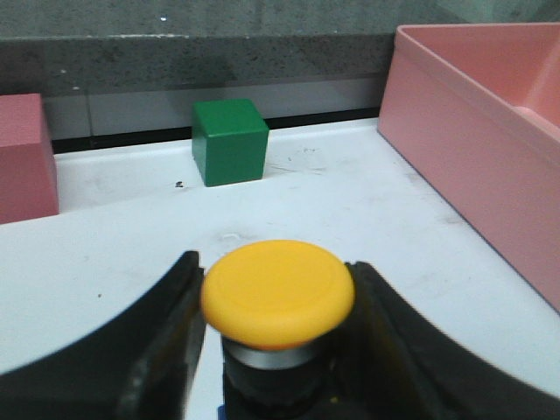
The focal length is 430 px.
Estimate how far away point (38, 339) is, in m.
0.229
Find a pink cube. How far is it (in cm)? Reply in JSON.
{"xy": [28, 170], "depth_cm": 26.8}
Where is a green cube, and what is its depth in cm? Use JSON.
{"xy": [230, 130], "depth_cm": 31.8}
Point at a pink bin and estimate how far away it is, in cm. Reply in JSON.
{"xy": [471, 105], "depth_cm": 31.3}
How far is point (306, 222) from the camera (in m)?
0.325
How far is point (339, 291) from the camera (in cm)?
10.4
